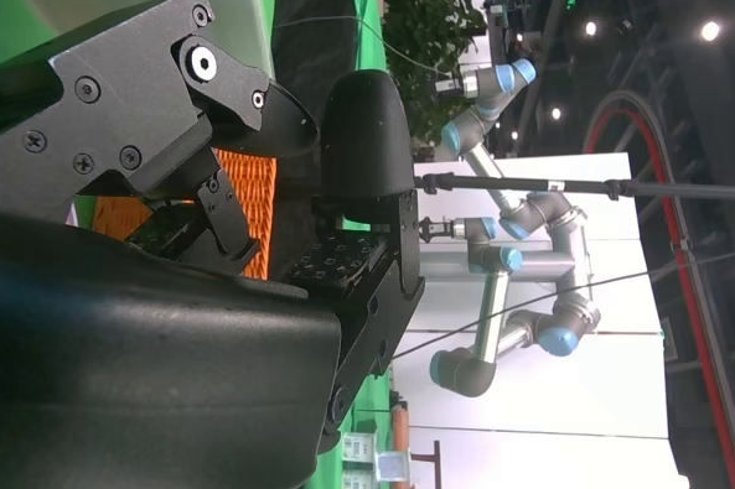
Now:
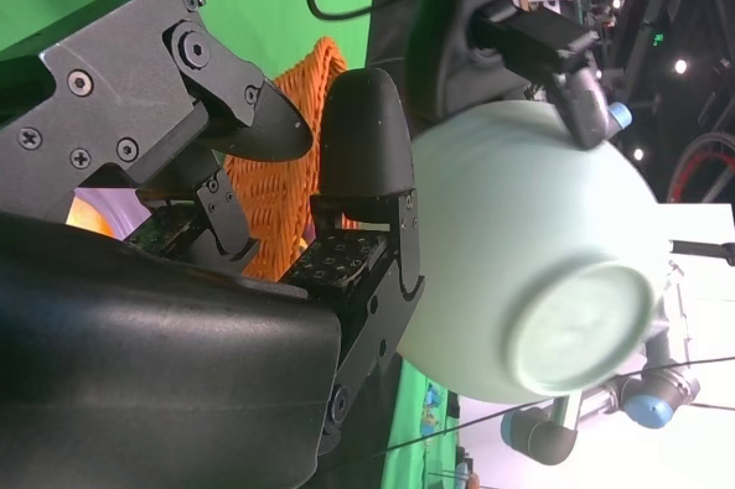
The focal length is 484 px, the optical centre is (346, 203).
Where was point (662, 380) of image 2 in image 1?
[569, 313]
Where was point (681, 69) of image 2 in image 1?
[591, 31]
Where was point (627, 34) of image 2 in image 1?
out of view
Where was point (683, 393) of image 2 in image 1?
[587, 322]
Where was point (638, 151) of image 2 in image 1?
[556, 110]
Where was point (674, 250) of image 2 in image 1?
[566, 189]
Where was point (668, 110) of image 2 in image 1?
[582, 71]
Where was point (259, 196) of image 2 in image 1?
hidden
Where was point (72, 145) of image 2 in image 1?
on the gripper
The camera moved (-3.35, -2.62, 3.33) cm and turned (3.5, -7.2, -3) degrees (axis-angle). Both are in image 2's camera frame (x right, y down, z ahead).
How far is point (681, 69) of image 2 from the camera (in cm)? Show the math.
In image 1: (591, 31)
Lens distortion: small
Without the rotation = (591, 31) rotated by (-3.5, 7.2, 3) degrees = (676, 67)
Parallax in x = 676 - 681 = -5 px, too small to triangulate
Depth ≈ 413.6 cm
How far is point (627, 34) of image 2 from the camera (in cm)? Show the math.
In image 1: out of view, so can't triangulate
Depth ≈ 475.6 cm
